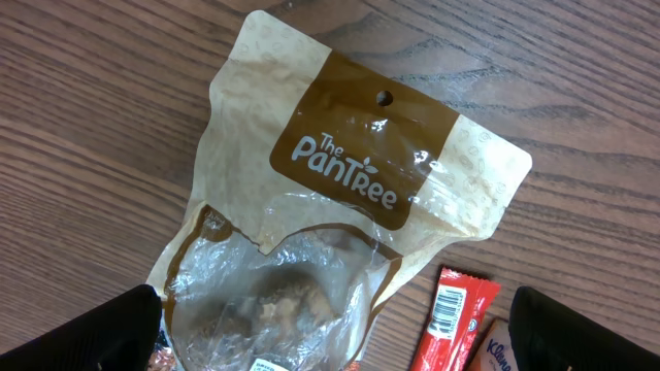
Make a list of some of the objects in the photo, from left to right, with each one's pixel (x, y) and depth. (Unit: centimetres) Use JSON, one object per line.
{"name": "brown plastic snack bag", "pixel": [324, 183], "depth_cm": 15.3}
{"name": "red snack packet", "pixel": [461, 303], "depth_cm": 18.9}

